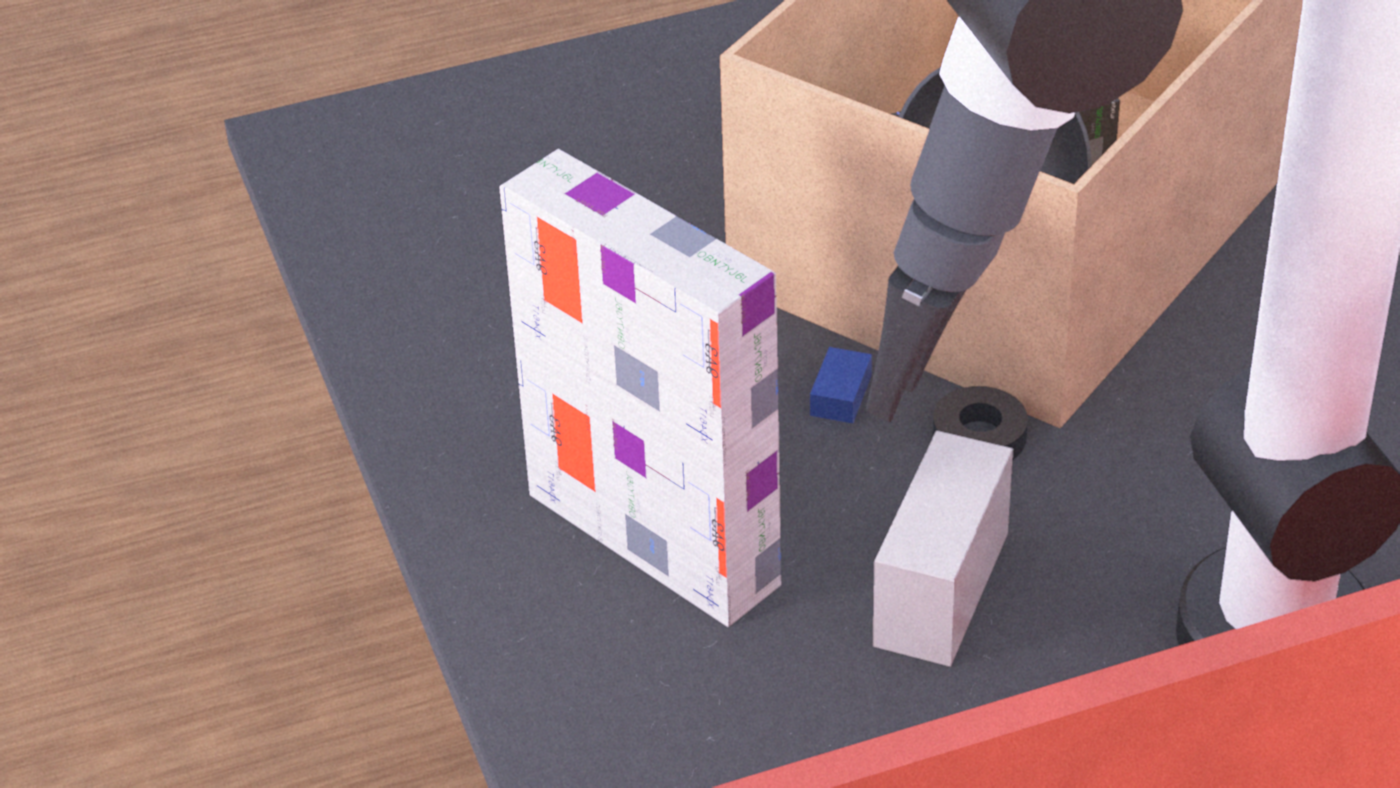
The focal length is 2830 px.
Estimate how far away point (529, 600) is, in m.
1.976
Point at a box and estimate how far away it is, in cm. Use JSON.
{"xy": [647, 383], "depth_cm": 186.1}
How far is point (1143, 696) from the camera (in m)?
1.336
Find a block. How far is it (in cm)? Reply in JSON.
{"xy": [840, 385], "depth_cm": 210.1}
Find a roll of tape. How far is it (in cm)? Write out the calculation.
Position in the image: (983, 410)
Edge pixels: (937, 404), (1026, 430)
Apparent size = √((1026 − 937)² + (430 − 404)²) = 93 px
Physical size ≈ 6.9 cm
Distance from the camera = focal length × physical size / apparent size = 2830 × 6.9 / 93 = 210.0 cm
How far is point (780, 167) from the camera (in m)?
2.109
